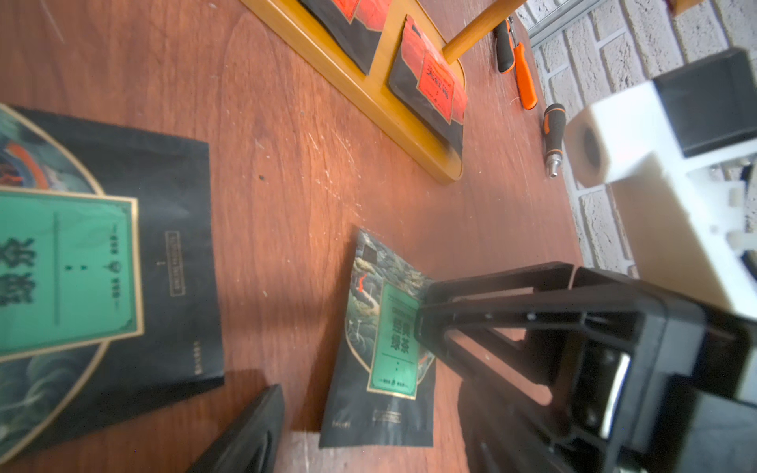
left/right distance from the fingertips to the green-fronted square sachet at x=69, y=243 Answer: left: 3.1 inches
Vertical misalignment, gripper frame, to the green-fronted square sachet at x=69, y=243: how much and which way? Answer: up: 2.2 inches
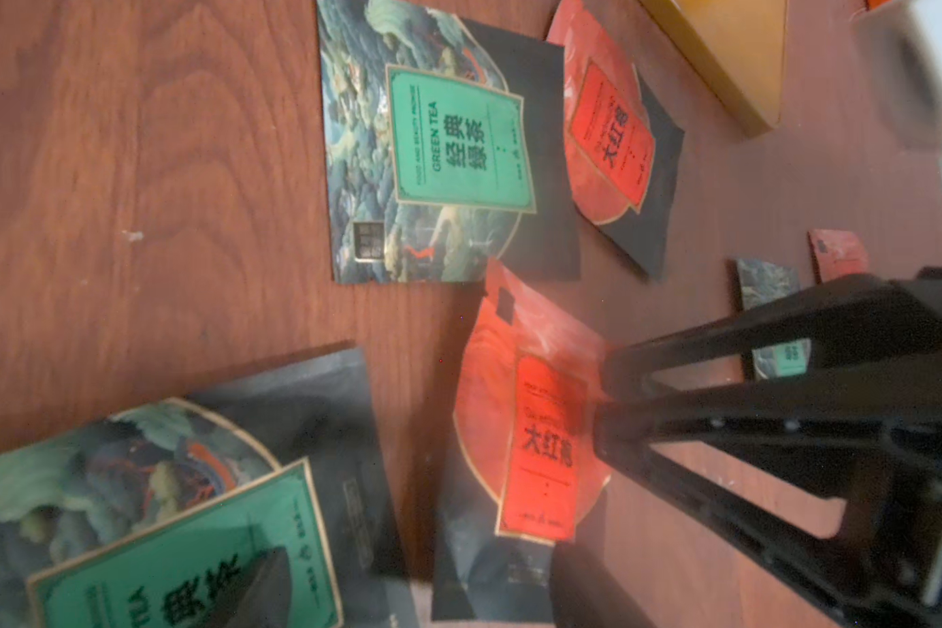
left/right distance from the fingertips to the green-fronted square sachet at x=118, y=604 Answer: left: 2.3 inches
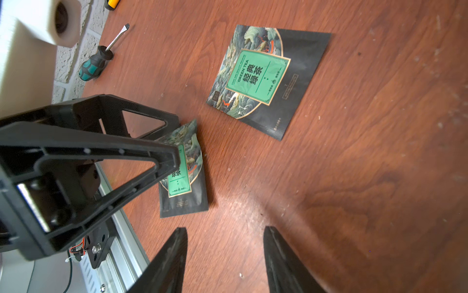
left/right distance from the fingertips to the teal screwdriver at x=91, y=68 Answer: left: 10.9 inches
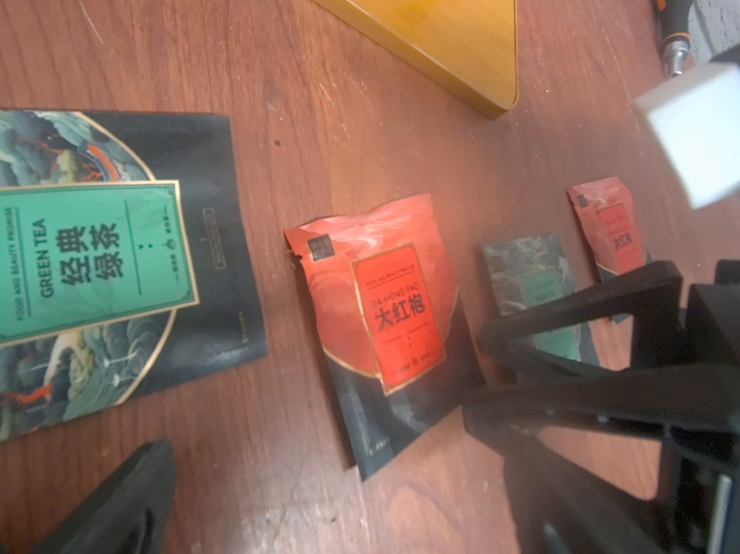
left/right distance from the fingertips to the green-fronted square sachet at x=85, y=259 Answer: left: 2.8 inches
